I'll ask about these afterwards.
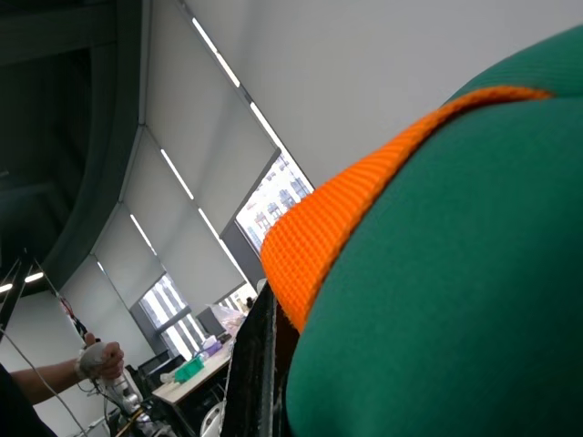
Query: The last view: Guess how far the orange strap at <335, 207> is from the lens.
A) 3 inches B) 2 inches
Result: A) 3 inches
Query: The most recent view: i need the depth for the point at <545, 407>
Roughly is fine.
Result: 2 inches.
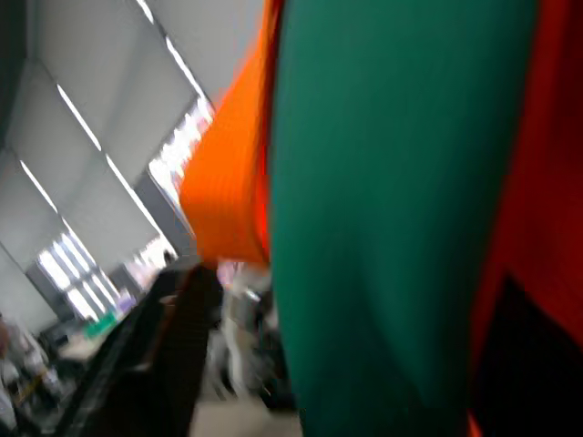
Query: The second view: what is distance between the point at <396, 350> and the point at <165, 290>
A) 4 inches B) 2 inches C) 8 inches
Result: B) 2 inches
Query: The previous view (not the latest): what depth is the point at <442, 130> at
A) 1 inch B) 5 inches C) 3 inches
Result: C) 3 inches
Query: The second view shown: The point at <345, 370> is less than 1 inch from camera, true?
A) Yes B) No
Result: B) No
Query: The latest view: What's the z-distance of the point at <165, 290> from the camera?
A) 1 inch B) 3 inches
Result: B) 3 inches
